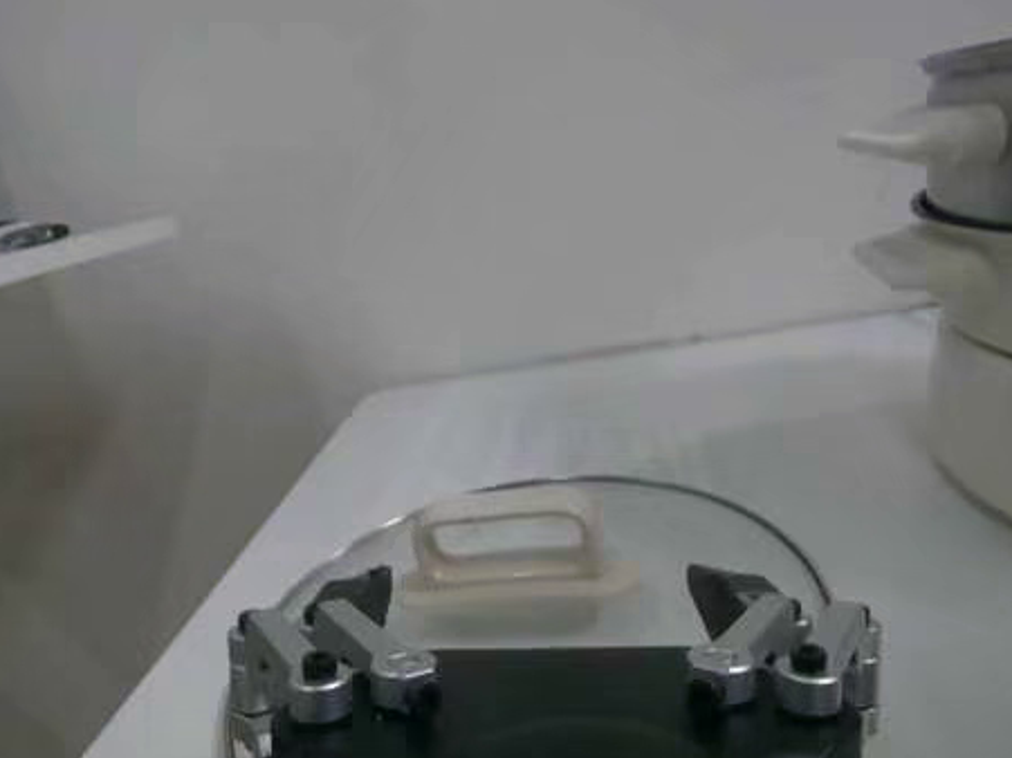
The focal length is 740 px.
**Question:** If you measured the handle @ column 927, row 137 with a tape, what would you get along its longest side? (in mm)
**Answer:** 79 millimetres

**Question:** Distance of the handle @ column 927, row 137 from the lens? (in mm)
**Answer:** 310 millimetres

